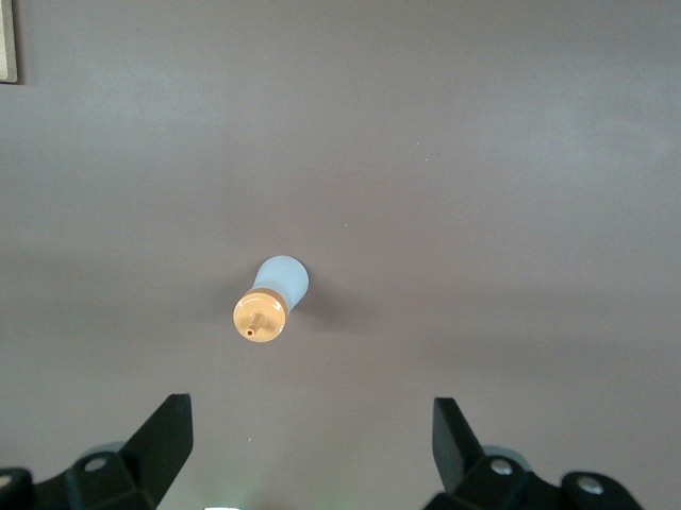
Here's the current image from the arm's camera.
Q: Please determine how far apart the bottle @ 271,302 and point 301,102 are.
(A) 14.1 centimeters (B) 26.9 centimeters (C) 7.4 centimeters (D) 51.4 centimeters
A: (B) 26.9 centimeters
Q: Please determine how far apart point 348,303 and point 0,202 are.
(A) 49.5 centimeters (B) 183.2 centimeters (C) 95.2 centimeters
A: (A) 49.5 centimeters
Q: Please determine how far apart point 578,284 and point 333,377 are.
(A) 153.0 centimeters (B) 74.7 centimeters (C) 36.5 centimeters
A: (C) 36.5 centimeters
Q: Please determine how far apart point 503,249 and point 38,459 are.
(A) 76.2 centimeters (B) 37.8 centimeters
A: (A) 76.2 centimeters
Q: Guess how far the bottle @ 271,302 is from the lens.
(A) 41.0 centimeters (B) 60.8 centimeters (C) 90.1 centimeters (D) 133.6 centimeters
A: (A) 41.0 centimeters
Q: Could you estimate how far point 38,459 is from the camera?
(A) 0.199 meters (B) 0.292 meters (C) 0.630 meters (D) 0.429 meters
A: (C) 0.630 meters
